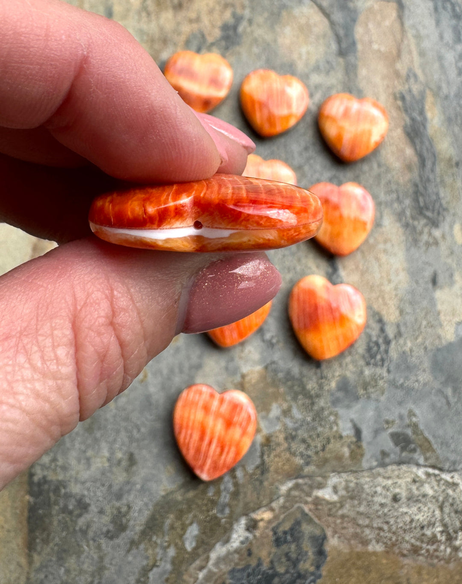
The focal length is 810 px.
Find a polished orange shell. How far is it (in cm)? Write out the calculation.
Pixel: (208, 215)
Edge pixels: (89, 218), (321, 213)
Span in the image = sqrt((321 - 89)^2 + (218 - 213)^2) = 232 px
True span ≈ 2.8 cm
Distance = focal length * true span / span in the image = 810 * 2.8 / 232 = 9.8 cm
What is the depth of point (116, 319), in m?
0.107
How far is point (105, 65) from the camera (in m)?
0.100
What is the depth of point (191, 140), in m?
0.103
